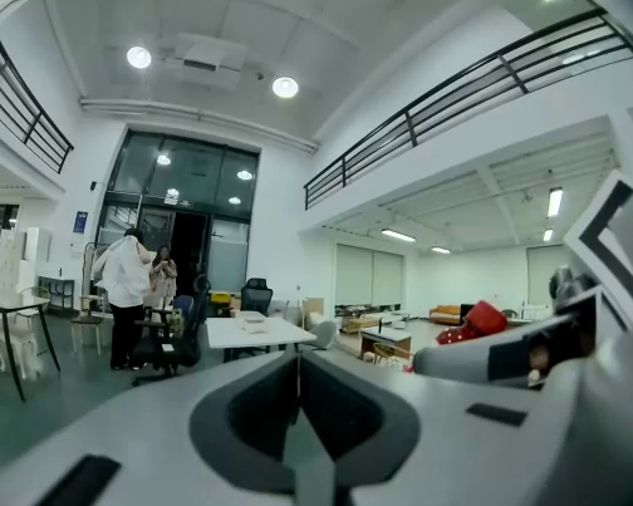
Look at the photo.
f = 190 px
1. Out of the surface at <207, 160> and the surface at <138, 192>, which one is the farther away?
The more distant is the surface at <207, 160>.
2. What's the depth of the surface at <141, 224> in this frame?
I'd say 3.09 metres.
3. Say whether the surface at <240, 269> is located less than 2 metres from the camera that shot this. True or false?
false
